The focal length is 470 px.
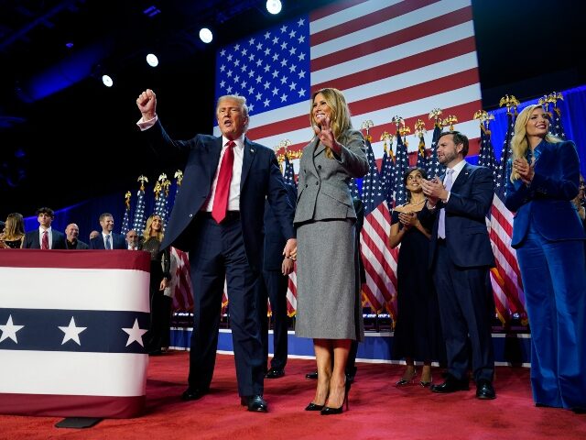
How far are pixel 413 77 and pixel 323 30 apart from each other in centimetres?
197

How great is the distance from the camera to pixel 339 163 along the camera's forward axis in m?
2.27

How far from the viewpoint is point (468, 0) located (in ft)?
23.0

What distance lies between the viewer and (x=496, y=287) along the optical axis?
15.3 ft

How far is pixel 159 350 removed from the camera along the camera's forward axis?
5660 mm

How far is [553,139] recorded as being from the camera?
2.56 metres

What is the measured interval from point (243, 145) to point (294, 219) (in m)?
0.56

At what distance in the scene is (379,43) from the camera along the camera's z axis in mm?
7699

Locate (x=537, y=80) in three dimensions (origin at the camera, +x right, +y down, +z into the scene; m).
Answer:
(3.63, -2.08, 7.00)

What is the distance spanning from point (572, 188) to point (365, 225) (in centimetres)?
303

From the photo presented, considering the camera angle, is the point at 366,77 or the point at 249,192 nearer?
the point at 249,192

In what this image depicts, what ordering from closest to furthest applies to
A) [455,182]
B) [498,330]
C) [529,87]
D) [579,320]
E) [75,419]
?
[75,419], [579,320], [455,182], [498,330], [529,87]

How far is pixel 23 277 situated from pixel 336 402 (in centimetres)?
149

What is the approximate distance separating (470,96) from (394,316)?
147 inches

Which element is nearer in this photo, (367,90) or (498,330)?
(498,330)

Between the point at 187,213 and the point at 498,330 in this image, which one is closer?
the point at 187,213

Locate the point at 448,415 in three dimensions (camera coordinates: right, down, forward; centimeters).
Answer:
(69, 87, 209)

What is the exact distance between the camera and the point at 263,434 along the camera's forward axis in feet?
5.57

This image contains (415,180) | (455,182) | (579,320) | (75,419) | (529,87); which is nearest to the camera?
(75,419)

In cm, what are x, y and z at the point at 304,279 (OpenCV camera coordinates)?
(6, 29, 228)

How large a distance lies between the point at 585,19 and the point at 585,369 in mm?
6295

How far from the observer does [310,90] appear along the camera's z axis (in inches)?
324

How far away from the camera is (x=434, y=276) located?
3059mm
